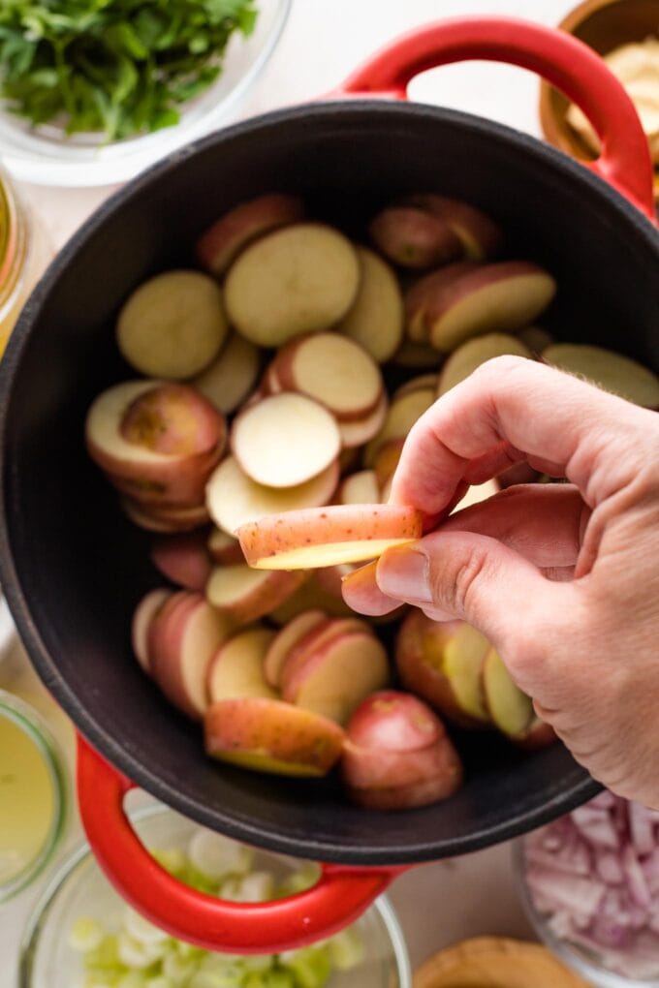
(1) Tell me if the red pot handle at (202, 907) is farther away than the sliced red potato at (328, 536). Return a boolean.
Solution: true
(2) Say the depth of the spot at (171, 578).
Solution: ~63.3 centimetres
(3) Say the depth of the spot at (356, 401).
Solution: ~61.0 centimetres
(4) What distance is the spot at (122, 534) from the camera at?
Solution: ~63.4 centimetres
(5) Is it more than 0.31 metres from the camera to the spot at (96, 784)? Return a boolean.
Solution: true
